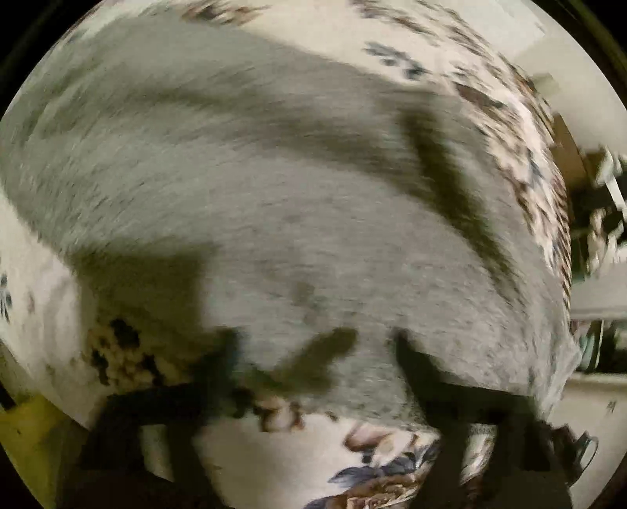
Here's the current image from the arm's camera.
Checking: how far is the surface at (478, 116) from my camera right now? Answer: 21.4 cm
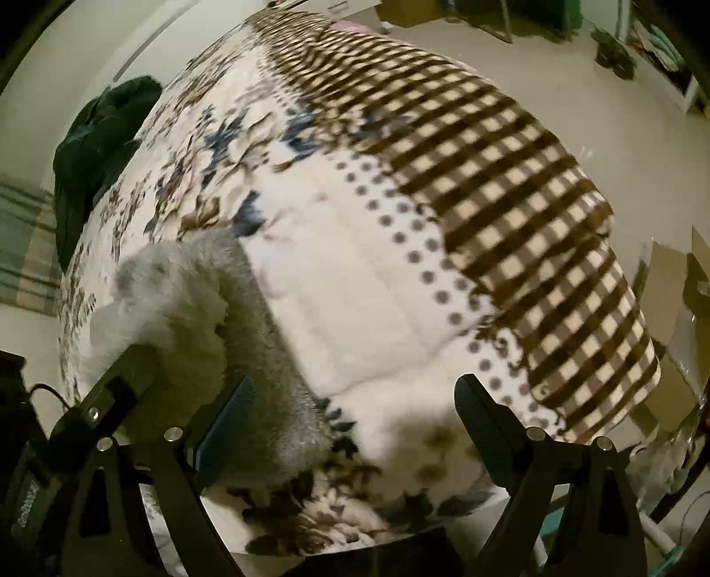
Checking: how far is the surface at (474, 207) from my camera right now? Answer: 18.1 cm
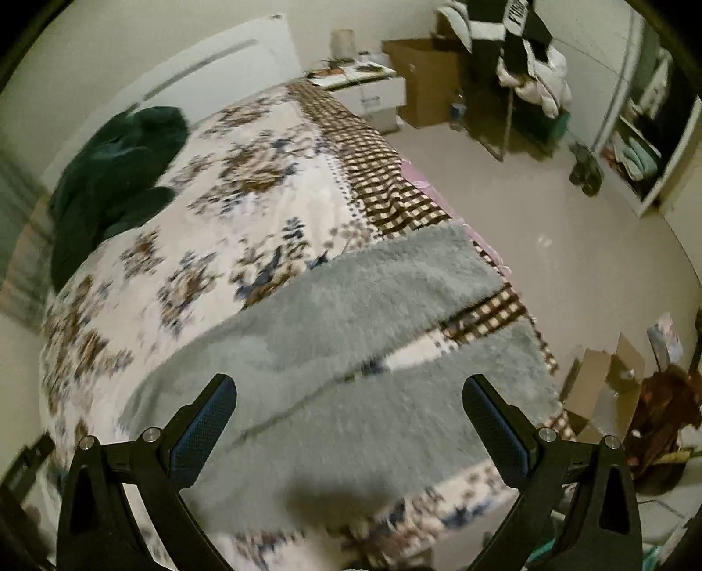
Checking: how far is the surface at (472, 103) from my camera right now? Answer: 140.2 cm
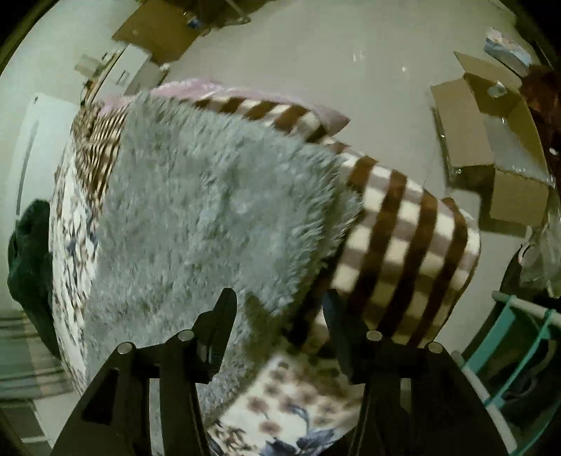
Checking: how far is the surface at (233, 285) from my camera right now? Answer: 14.1 cm
